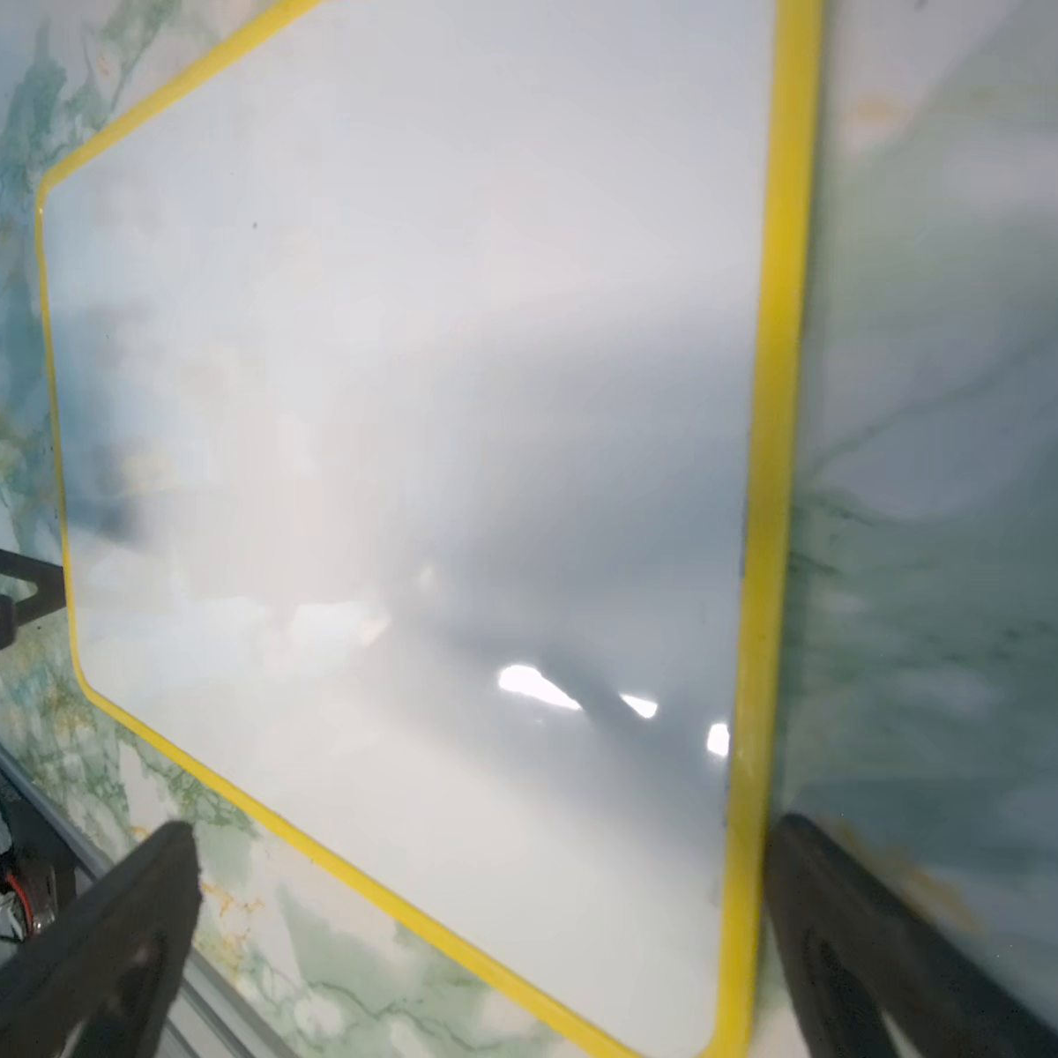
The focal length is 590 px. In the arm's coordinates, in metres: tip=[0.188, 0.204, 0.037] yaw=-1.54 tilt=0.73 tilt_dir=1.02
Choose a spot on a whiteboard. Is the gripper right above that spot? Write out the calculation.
Whiteboard: pixel (402, 284)
Going straight down, the gripper lands at: (559, 772)
Offset right in the image: about -0.040 m
Offset up in the image: about 0.097 m
Image right, in the arm's axes = (cos(yaw), sin(yaw)) = (cos(-1.54), sin(-1.54)) = (0.031, -1.000)
Image up, in the arm's axes = (-sin(yaw), cos(yaw)) = (1.000, 0.031)
Move = offset right * image right + offset up * image up = -0.040 * (0.031, -1.000) + 0.097 * (1.000, 0.031) = (0.096, 0.043) m
Target = tip + move = (0.188, 0.204) + (0.096, 0.043) = (0.284, 0.247) m
Length of the move = sqrt(0.096^2 + 0.043^2) = 0.105 m
Lined up (within 0.02 m)? 0.105 >= 0.02, so no
